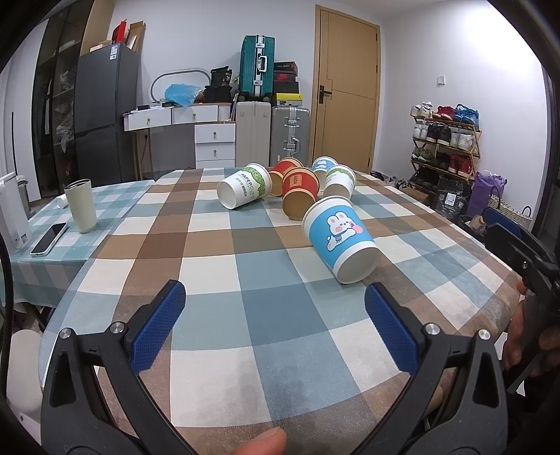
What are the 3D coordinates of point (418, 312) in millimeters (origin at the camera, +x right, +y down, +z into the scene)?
(149, 96, 171)

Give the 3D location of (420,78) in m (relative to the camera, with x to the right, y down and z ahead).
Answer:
(1.637, -1.590, 1.589)

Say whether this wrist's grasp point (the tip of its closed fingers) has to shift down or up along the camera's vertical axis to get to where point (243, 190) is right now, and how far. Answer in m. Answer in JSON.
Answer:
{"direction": "up", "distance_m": 0.087}

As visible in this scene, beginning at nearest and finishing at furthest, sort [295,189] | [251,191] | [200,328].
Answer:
1. [200,328]
2. [295,189]
3. [251,191]

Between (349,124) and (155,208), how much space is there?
2597mm

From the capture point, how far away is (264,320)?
0.565 feet

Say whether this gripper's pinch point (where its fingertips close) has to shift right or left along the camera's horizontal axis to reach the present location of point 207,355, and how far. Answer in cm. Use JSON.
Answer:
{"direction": "left", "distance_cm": 5.1}

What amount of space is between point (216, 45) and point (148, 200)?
7.065 feet

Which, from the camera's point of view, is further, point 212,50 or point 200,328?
point 212,50

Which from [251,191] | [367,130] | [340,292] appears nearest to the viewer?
[340,292]

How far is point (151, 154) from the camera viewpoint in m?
1.916

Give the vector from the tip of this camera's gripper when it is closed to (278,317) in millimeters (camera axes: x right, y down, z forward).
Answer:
(3, 51, 46)

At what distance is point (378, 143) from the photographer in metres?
2.536

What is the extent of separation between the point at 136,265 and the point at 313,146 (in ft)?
8.029

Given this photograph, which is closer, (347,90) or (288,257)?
(288,257)

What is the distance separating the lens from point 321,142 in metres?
2.398

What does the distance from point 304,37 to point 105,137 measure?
7.544 feet

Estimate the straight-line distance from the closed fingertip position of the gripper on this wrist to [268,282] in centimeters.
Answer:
9.3

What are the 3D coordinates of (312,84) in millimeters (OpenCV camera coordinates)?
(421, -1543, 2061)

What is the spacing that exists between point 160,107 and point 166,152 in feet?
1.986

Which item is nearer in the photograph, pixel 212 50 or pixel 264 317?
pixel 264 317

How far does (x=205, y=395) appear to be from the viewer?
10.4 cm

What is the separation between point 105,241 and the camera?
0.251m

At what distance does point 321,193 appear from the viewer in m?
0.472

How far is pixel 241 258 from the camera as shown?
0.252 metres

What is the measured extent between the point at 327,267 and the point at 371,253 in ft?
0.205

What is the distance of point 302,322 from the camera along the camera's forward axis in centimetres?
17.2
